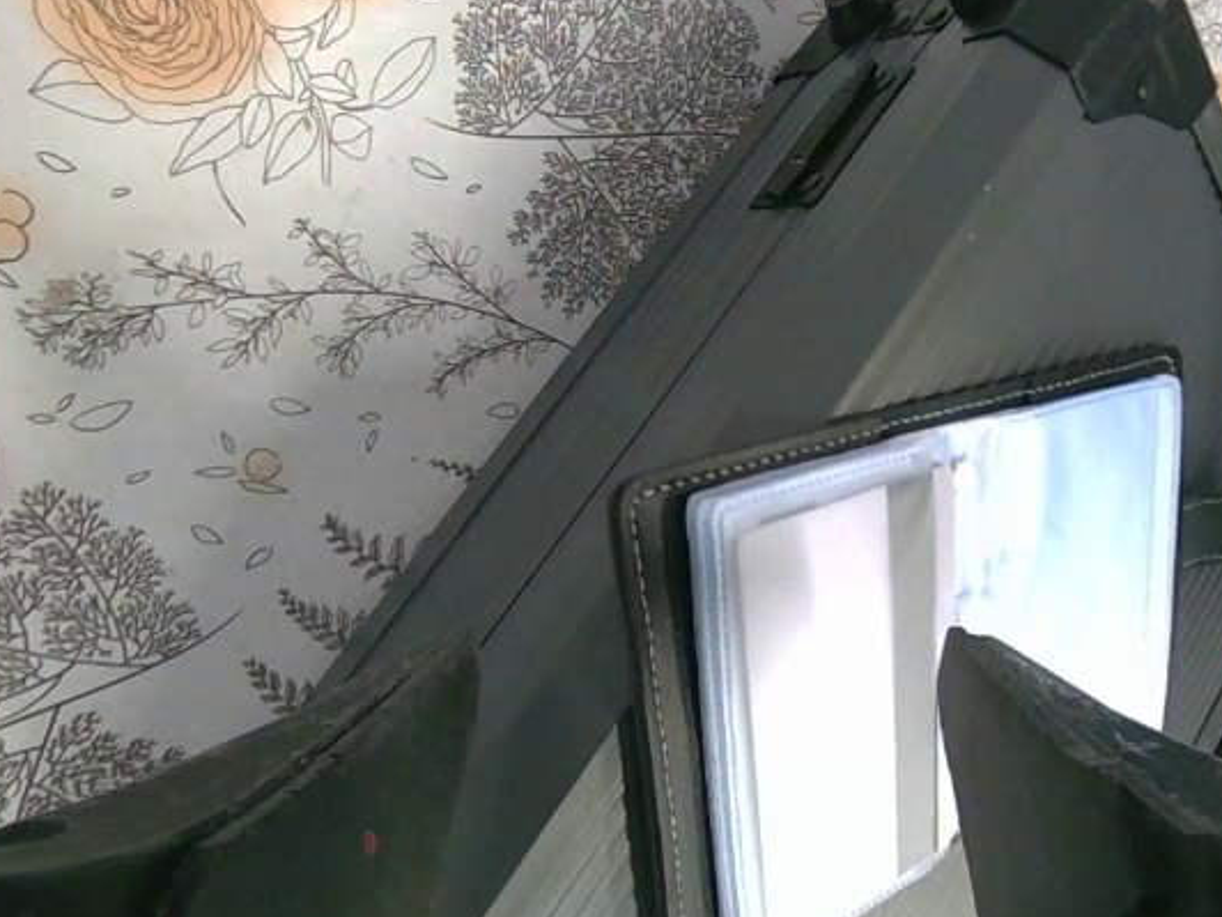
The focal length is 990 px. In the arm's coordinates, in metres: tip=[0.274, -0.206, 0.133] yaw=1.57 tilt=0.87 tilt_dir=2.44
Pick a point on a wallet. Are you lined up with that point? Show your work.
Wallet: at (970, 509)
Where the gripper would land if lowered straight down: (609, 604)
Gap right in the image ≈ 0.072 m
Gap up in the image ≈ 0.011 m
Image right, in the arm's axes = (cos(yaw), sin(yaw)) = (cos(1.57), sin(1.57)) = (0.001, 1.000)
Image up, in the arm's axes = (-sin(yaw), cos(yaw)) = (-1.000, 0.001)
Move = gap right * image right + gap up * image up = 0.072 * (0.001, 1.000) + 0.011 * (-1.000, 0.001) = (-0.011, 0.072) m
Target = tip + move = (0.274, -0.206) + (-0.011, 0.072) = (0.263, -0.134) m
Length of the move = sqrt((-0.011)^2 + 0.072^2) = 0.073 m
Lined up (within 0.02 m)? 0.073 >= 0.02, so no
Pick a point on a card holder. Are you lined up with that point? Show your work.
Card holder: at (915, 451)
Where the gripper would land if lowered straight down: (609, 604)
Gap right in the image ≈ 0.054 m
Gap up in the image ≈ 0.024 m
Image right, in the arm's axes = (cos(yaw), sin(yaw)) = (cos(1.57), sin(1.57)) = (0.001, 1.000)
Image up, in the arm's axes = (-sin(yaw), cos(yaw)) = (-1.000, 0.001)
Move = gap right * image right + gap up * image up = 0.054 * (0.001, 1.000) + 0.024 * (-1.000, 0.001) = (-0.024, 0.054) m
Target = tip + move = (0.274, -0.206) + (-0.024, 0.054) = (0.250, -0.152) m
Length of the move = sqrt((-0.024)^2 + 0.054^2) = 0.059 m
Lined up (within 0.02 m)? 0.059 >= 0.02, so no
